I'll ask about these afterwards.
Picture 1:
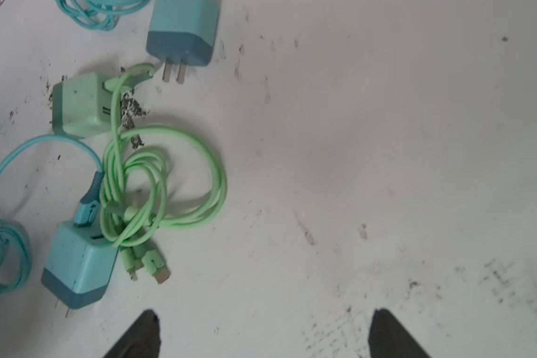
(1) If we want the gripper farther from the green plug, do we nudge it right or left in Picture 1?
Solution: right
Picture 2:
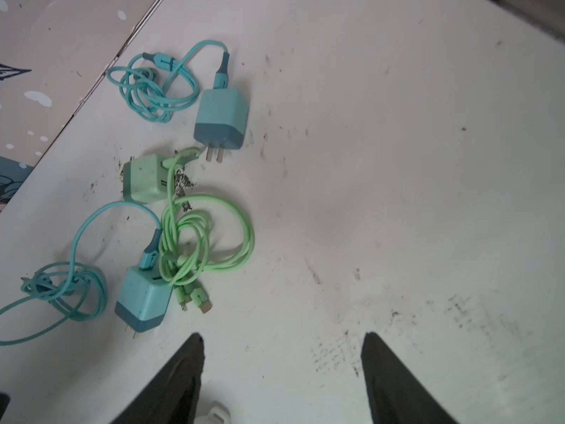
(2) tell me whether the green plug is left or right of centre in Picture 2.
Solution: left
